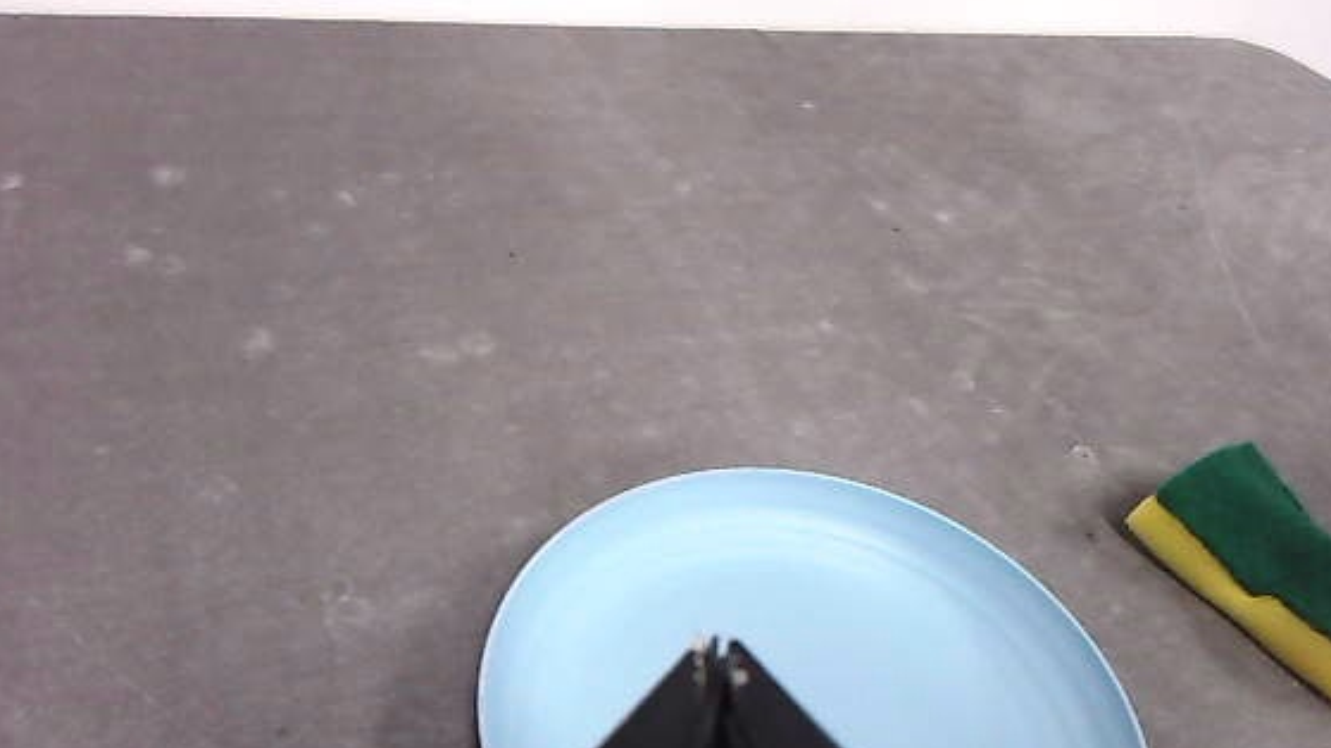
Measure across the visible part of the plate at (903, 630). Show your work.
Actual span ≈ 20.0 cm
Opposite edges: (493, 625), (1126, 703)
Span in the image = √((1126 − 493)² + (703 − 625)²) = 638 px
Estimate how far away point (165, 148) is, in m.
0.54
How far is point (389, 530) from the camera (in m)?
0.38
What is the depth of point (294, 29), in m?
0.68
